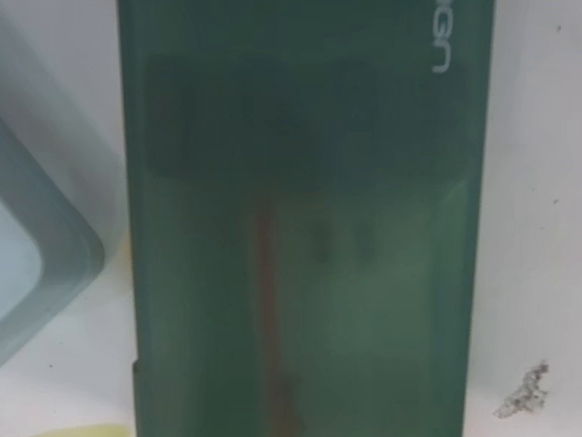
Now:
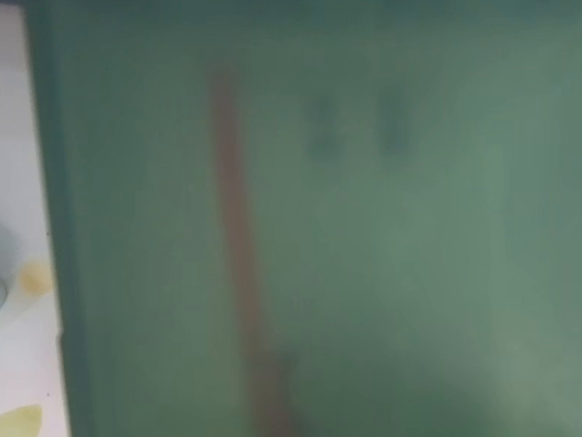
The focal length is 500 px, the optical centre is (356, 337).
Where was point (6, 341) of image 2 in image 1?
[92, 332]
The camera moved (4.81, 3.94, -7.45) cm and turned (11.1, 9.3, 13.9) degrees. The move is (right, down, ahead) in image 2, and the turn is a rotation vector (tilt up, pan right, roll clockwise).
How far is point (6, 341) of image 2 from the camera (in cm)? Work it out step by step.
Match in image 1: (92, 332)
Lens distortion: small
Corrected for the turn = (92, 332) rotated by (-11.1, -9.3, -13.9) degrees = (-12, 518)
Disparity in y = 518 − 341 = 177 px
Pixels from centre = 518 − 337 = 181 px
Depth = (focal length × move down − pixels from centre × move ahead) / disparity = (500 × 3.94 − 181 × (-7.45)) / 177 = (1970 − (-1348.45)) / 177 = 3318.45 / 177 = 18.7 cm
